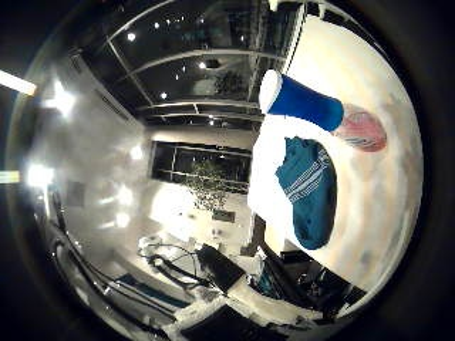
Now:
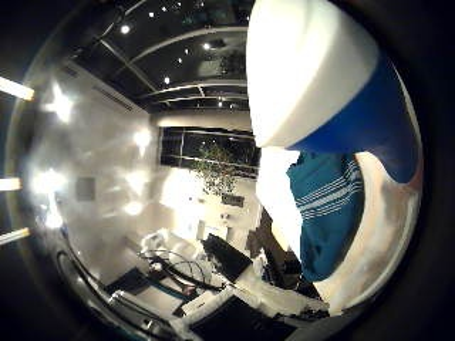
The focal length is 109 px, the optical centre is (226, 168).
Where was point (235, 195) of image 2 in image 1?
[226, 210]
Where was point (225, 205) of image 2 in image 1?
[216, 221]
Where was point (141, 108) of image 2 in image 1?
[137, 121]
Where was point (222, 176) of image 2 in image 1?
[213, 192]
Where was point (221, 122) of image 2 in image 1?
[212, 140]
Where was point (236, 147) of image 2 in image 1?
[226, 163]
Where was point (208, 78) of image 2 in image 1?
[202, 97]
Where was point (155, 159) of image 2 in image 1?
[147, 173]
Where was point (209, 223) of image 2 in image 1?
[200, 240]
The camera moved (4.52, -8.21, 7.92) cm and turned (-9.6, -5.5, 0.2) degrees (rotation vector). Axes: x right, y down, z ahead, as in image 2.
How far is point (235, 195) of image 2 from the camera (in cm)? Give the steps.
Match in image 1: (226, 210)
Lens distortion: small
Without the rotation = (226, 210) rotated by (9.6, 5.5, -0.2) degrees = (236, 190)
Parallax in y = 190 - 195 = -5 px, too small to triangulate
Depth by eye ≈ 342.3 cm
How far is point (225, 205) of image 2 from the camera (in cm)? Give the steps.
Match in image 1: (216, 221)
Lens distortion: small
Without the rotation = (216, 221) rotated by (9.6, 5.5, -0.2) degrees = (227, 200)
Parallax in y = 200 - 205 = -5 px, too small to triangulate
Depth by eye ≈ 338.8 cm
